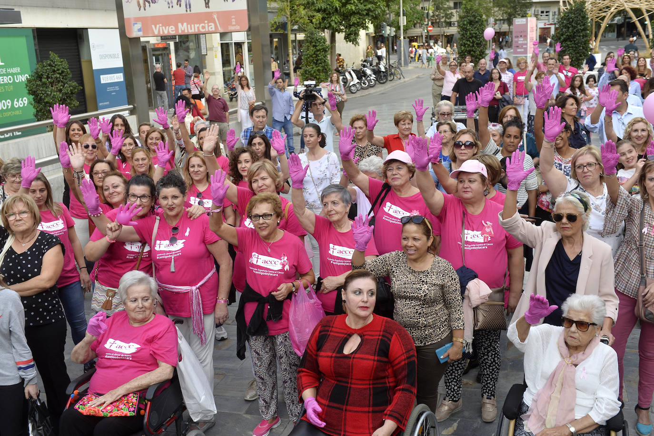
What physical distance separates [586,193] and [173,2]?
7167 mm

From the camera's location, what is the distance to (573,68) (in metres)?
15.2

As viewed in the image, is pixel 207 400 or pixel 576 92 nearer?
pixel 207 400

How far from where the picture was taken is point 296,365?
4.51 metres

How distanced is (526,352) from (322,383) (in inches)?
50.9

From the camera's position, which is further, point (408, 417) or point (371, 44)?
point (371, 44)

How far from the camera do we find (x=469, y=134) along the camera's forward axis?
5648mm

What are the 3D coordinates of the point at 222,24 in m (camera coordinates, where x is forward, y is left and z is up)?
(9.05, 1.60, 2.95)

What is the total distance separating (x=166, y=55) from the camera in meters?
23.7

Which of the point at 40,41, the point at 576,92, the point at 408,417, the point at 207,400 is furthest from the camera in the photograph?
the point at 40,41

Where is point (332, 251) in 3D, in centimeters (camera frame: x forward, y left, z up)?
(449, -4, -25)

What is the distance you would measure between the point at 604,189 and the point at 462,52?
62.3ft

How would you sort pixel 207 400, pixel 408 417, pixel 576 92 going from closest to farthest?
pixel 408 417 → pixel 207 400 → pixel 576 92

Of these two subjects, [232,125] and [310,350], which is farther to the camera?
[232,125]

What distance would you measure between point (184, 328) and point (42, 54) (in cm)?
1401

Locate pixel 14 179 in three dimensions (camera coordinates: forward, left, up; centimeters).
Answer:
(539, 283, 35)

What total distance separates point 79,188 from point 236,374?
2458 millimetres

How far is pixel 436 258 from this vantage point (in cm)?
402

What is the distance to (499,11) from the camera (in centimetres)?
6856

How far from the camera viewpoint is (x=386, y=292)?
4.04 m

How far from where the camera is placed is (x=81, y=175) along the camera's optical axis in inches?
240

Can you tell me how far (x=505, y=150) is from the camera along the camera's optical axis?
6.34m

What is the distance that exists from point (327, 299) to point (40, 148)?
283 inches
